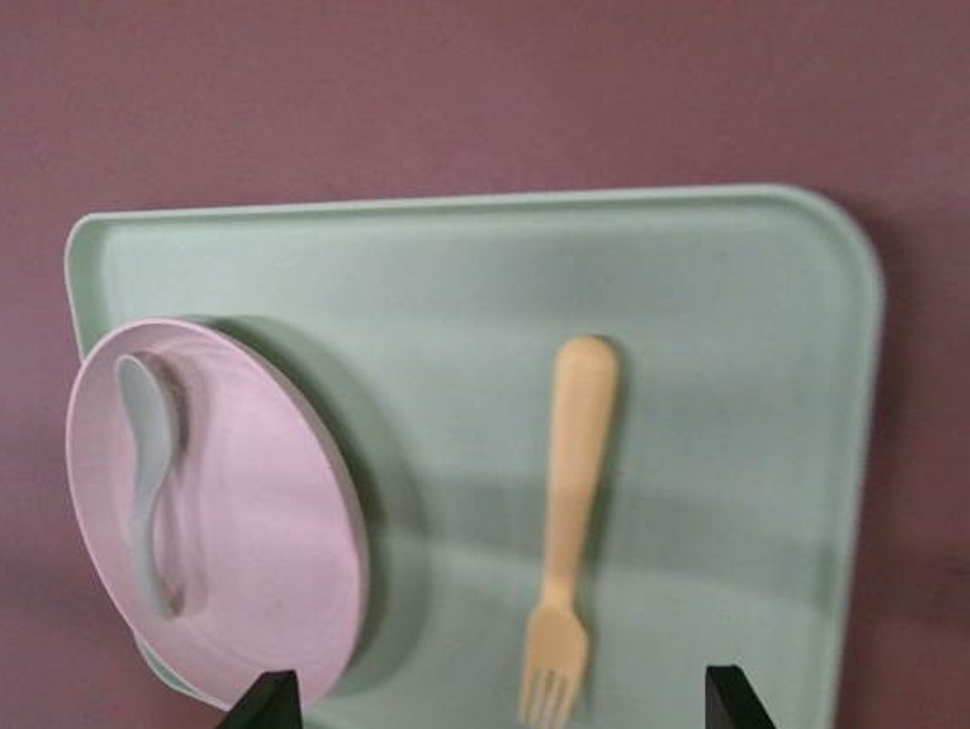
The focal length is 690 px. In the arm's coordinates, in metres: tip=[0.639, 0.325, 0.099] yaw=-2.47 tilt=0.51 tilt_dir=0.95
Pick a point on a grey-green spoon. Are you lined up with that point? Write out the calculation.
Grey-green spoon: pixel (151, 482)
Going straight down, the gripper lands at: (645, 534)
Error right in the picture ≈ -0.247 m
Error up in the picture ≈ -0.010 m (measured in the arm's xy plane; from this camera angle, the point appears above the landing spot)
Picture right, in the arm's axes = (cos(yaw), sin(yaw)) = (cos(-2.47), sin(-2.47)) = (-0.783, -0.622)
Picture up, in the arm's axes = (-sin(yaw), cos(yaw)) = (0.622, -0.783)
Move = error right * picture right + error up * picture up = -0.247 * (-0.783, -0.622) + (-0.010) * (0.622, -0.783) = (0.187, 0.161) m
New position = tip + move = (0.639, 0.325) + (0.187, 0.161) = (0.826, 0.486) m
Length of the move = sqrt(0.187^2 + 0.161^2) = 0.247 m
Lined up (within 0.02 m)? 0.247 >= 0.02, so no
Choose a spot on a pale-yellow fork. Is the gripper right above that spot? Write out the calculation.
Pale-yellow fork: pixel (569, 534)
Going straight down, the gripper lands at: (645, 534)
Error right in the picture ≈ -0.028 m
Error up in the picture ≈ -0.003 m
Picture right, in the arm's axes = (cos(yaw), sin(yaw)) = (cos(-2.47), sin(-2.47)) = (-0.783, -0.622)
Picture up, in the arm's axes = (-sin(yaw), cos(yaw)) = (0.622, -0.783)
Move = error right * picture right + error up * picture up = -0.028 * (-0.783, -0.622) + (-0.003) * (0.622, -0.783) = (0.020, 0.020) m
New position = tip + move = (0.639, 0.325) + (0.020, 0.020) = (0.659, 0.345) m
Length of the move = sqrt(0.020^2 + 0.020^2) = 0.028 m
Lined up (within 0.02 m)? 0.028 >= 0.02, so no
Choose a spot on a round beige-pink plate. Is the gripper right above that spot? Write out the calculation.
Round beige-pink plate: pixel (263, 534)
Going straight down, the gripper lands at: (645, 534)
Error right in the picture ≈ -0.193 m
Error up in the picture ≈ -0.034 m
Picture right, in the arm's axes = (cos(yaw), sin(yaw)) = (cos(-2.47), sin(-2.47)) = (-0.783, -0.622)
Picture up, in the arm's axes = (-sin(yaw), cos(yaw)) = (0.622, -0.783)
Move = error right * picture right + error up * picture up = -0.193 * (-0.783, -0.622) + (-0.034) * (0.622, -0.783) = (0.130, 0.147) m
New position = tip + move = (0.639, 0.325) + (0.130, 0.147) = (0.769, 0.472) m
Length of the move = sqrt(0.130^2 + 0.147^2) = 0.196 m
Lined up (within 0.02 m)? 0.196 >= 0.02, so no
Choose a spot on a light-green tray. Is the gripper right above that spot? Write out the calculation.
Light-green tray: pixel (723, 356)
Going straight down, the gripper lands at: (645, 534)
Error right in the picture ≈ 0.025 m
Error up in the picture ≈ 0.066 m
Picture right, in the arm's axes = (cos(yaw), sin(yaw)) = (cos(-2.47), sin(-2.47)) = (-0.783, -0.622)
Picture up, in the arm's axes = (-sin(yaw), cos(yaw)) = (0.622, -0.783)
Move = error right * picture right + error up * picture up = 0.025 * (-0.783, -0.622) + 0.066 * (0.622, -0.783) = (0.021, -0.067) m
New position = tip + move = (0.639, 0.325) + (0.021, -0.067) = (0.660, 0.258) m
Length of the move = sqrt(0.021^2 + (-0.067)^2) = 0.070 m
Lined up (within 0.02 m)? 0.070 >= 0.02, so no
